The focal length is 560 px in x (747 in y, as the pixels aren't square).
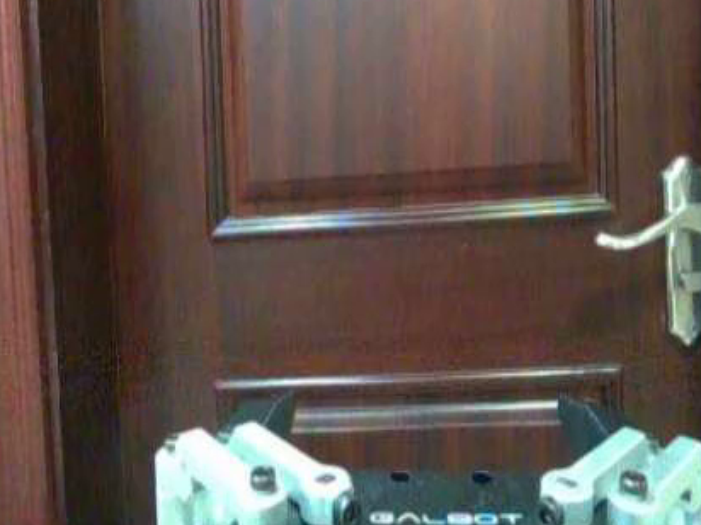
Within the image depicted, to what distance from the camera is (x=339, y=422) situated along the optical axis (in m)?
0.623

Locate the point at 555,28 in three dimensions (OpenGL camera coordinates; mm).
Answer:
(218, 187, -558)

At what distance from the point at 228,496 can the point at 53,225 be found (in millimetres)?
497

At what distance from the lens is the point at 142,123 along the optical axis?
63.7cm

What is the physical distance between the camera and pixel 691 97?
53.8cm

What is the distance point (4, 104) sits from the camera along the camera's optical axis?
0.542 metres

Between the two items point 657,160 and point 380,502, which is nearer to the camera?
point 380,502

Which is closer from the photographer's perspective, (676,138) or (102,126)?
(676,138)

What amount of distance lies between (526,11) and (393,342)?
30.3 cm

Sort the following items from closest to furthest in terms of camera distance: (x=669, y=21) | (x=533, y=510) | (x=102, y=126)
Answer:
(x=533, y=510)
(x=669, y=21)
(x=102, y=126)

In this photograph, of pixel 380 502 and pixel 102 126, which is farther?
pixel 102 126

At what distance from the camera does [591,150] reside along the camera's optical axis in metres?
0.560

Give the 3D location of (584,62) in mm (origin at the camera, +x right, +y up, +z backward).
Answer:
(248, 159, -555)

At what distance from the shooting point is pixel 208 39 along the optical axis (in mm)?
620

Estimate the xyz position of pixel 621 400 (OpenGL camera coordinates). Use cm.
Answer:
(29.1, -11.1, -57.0)

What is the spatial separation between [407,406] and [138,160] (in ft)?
1.197

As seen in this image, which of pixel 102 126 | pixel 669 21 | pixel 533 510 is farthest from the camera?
pixel 102 126

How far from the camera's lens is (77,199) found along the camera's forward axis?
1.948ft

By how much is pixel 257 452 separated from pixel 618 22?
0.550m

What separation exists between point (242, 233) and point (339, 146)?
5.14 inches

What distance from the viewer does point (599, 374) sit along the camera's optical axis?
1.883 ft

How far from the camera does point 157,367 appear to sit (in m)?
0.650

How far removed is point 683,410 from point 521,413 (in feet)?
0.558
